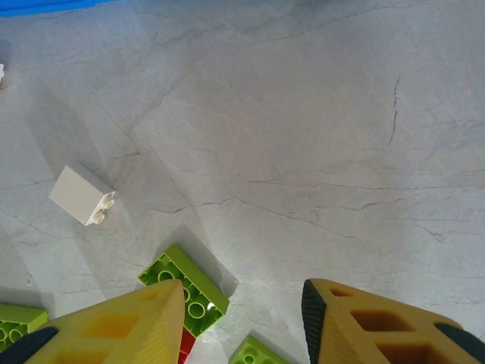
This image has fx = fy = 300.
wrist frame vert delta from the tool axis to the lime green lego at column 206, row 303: down 11 cm
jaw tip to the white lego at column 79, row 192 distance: 18 cm
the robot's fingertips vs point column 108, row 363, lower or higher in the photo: higher
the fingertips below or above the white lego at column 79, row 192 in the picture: below
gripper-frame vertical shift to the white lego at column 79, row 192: down 3 cm
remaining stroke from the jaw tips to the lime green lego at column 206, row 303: 9 cm
